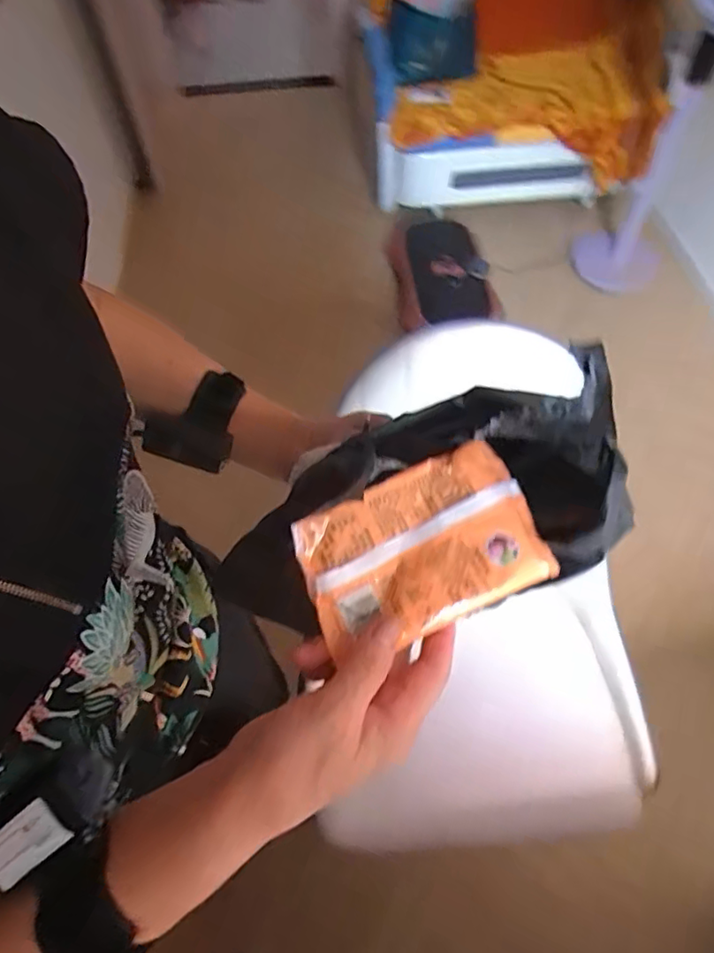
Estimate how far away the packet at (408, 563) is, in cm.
32.1
